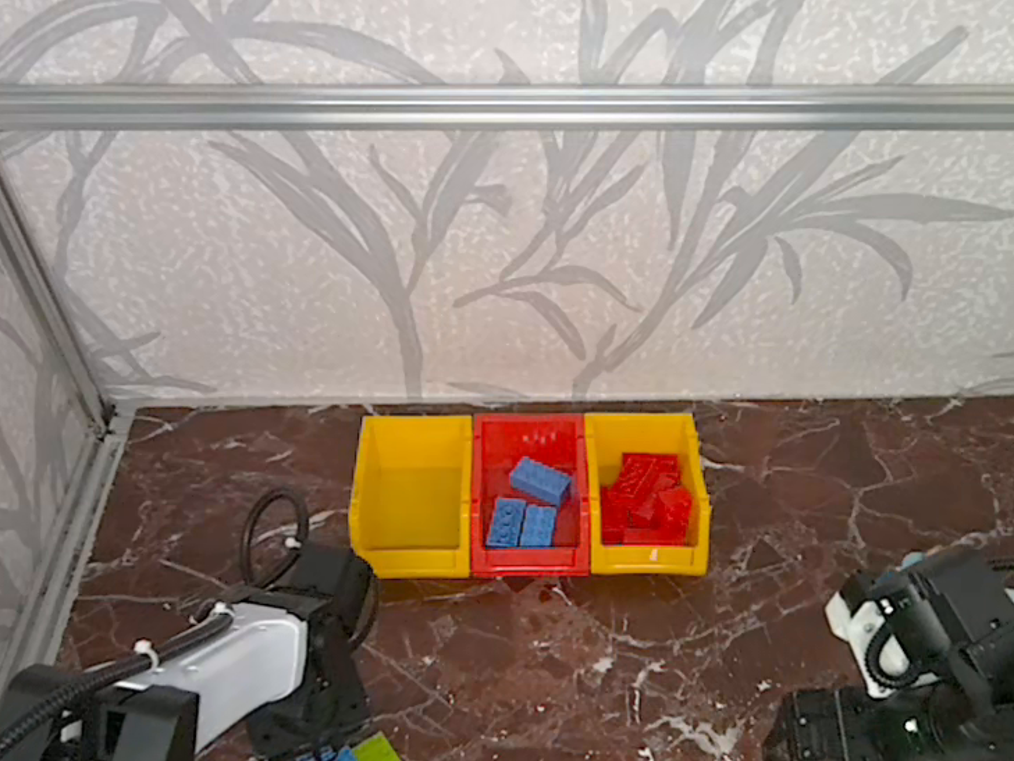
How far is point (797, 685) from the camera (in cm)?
99.5
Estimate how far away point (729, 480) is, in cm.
116.5
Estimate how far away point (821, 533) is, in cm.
111.1
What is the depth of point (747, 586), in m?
1.068
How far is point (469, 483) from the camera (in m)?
1.059
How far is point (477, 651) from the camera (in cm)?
102.0
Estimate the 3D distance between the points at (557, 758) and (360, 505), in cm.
32.2
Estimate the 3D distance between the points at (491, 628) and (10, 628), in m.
0.513
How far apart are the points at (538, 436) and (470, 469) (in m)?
0.126
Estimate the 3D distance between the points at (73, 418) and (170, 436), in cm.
12.8
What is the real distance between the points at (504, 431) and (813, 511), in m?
0.366
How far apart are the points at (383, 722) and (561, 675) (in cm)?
17.7
